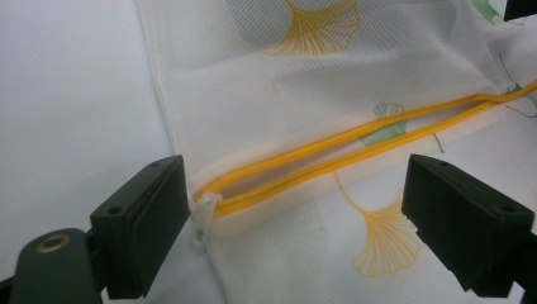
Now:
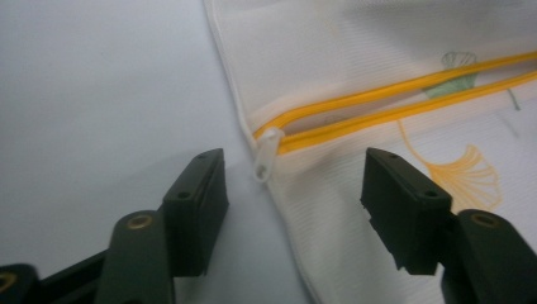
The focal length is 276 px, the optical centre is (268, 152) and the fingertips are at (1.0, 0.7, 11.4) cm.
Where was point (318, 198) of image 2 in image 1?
[259, 257]
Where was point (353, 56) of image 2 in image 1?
[293, 111]
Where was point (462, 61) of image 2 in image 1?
[392, 111]
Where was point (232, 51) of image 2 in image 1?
[175, 113]
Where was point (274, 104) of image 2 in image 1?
[213, 166]
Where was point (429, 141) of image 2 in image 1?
[365, 188]
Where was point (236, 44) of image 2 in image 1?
[178, 107]
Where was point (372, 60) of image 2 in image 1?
[311, 114]
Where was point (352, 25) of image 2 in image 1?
[289, 85]
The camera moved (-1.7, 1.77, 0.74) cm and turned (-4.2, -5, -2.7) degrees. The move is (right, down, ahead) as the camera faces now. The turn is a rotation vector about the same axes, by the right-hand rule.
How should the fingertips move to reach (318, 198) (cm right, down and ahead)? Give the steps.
In image 1: (259, 257)
Lens distortion: small
Without the rotation = (259, 257) rotated by (4.2, 5, 2.7) degrees = (279, 234)
Parallax in x = 279 - 318 = -39 px
Pixels from centre = 279 - 268 = 11 px
Depth = (focal length * move right - pixels from centre * move ahead) / parallax = (276 * (-1.7) - 11 * 0.74) / (-39) = (-469.2 - 8.14) / (-39) = -477.34 / (-39) = 12.2 cm
Right of the camera = (x - centre x) * depth / focal length = (318 - 268) * 12.2 / 276 = 2.2 cm
Down from the camera = (y - centre y) * depth / focal length = (198 - 152) * 12.2 / 276 = 2.0 cm
From the fingertips = (right, down, depth) - fingertips = (2.2, 2.0, 12.2) - (1.0, 0.7, 11.4) = (1.2, 1.3, 0.8) cm
Between the fingers? maybe
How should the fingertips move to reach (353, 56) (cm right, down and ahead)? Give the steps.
In image 1: (293, 111)
Lens distortion: small
Without the rotation = (293, 111) rotated by (4.2, 5, 2.7) degrees = (321, 91)
Parallax in y = 91 - 56 = 35 px
Pixels from centre = 91 - 152 = -61 px
Depth = (focal length * move down - pixels from centre * move ahead) / parallax = (276 * 1.77 - (-61) * 0.74) / 35 = (488.52 - (-45.14)) / 35 = 533.66 / 35 = 15.2 cm
Right of the camera = (x - centre x) * depth / focal length = (353 - 268) * 15.2 / 276 = 4.7 cm
Down from the camera = (y - centre y) * depth / focal length = (56 - 152) * 15.2 / 276 = -5.3 cm
From the fingertips = (right, down, depth) - fingertips = (4.7, -5.3, 15.2) - (1.0, 0.7, 11.4) = (3.7, -6.0, 3.8) cm
Between the fingers? no
